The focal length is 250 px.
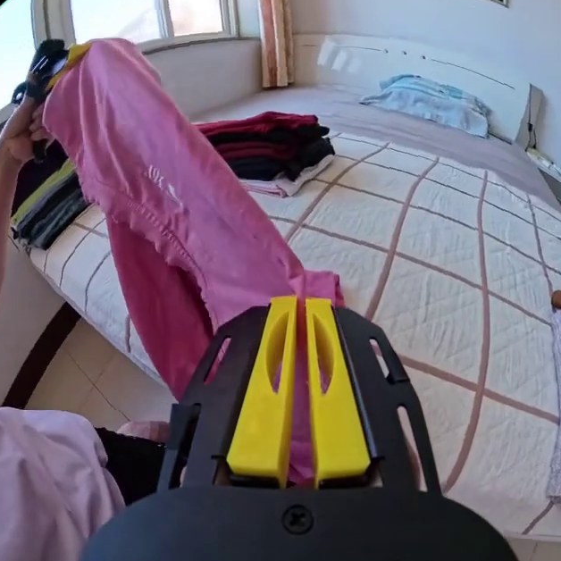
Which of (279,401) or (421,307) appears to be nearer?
(279,401)

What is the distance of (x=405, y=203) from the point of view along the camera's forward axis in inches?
19.90

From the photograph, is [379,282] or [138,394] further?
[138,394]

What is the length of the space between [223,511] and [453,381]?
31.1 cm

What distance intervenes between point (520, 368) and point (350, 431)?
0.365 metres

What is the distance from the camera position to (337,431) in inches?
2.35

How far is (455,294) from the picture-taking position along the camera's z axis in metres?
0.328

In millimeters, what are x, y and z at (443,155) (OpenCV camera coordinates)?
(562, -479, 738)

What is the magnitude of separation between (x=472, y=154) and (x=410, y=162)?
438mm

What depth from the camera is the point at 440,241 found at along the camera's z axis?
1.357 ft

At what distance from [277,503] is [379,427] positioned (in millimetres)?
36

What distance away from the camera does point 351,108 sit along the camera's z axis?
1203 mm

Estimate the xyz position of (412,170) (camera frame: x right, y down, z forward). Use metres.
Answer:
(0.362, -0.331, 0.629)

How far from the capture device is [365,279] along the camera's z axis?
361 millimetres

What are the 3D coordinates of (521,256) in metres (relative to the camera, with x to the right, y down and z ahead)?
(0.503, -0.081, 0.380)

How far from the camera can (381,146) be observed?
2.484ft

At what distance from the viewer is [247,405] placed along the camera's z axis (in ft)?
0.228

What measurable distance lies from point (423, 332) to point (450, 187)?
509mm

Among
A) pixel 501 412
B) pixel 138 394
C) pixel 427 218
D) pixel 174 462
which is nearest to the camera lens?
pixel 174 462

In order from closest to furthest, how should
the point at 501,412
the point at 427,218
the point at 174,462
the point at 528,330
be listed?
1. the point at 174,462
2. the point at 501,412
3. the point at 528,330
4. the point at 427,218

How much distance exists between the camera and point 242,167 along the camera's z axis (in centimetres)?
54.3

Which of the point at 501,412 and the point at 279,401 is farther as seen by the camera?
the point at 501,412

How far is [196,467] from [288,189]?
54.5 centimetres
